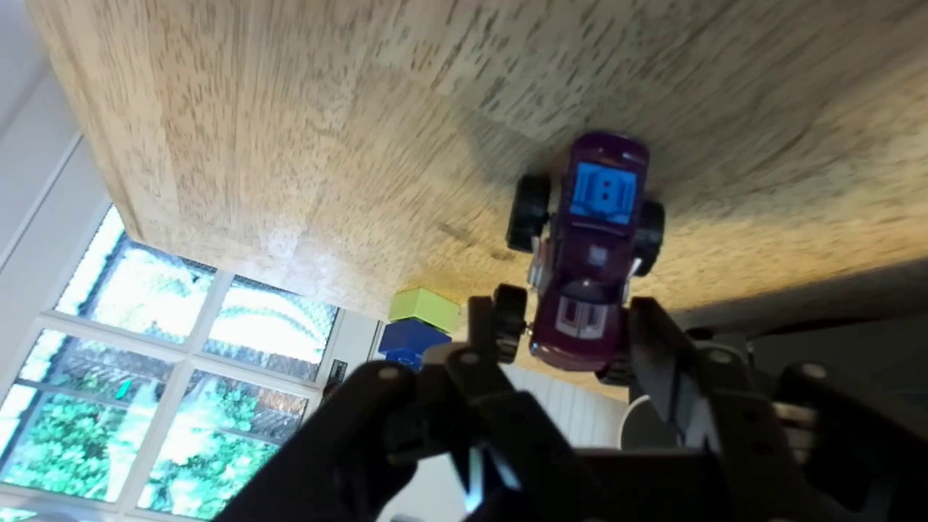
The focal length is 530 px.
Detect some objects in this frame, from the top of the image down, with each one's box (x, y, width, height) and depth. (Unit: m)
1. white window: [0, 144, 380, 378]; 1.866 m
2. yellow block: [388, 288, 72, 45]; 0.336 m
3. blue block: [378, 318, 73, 37]; 0.329 m

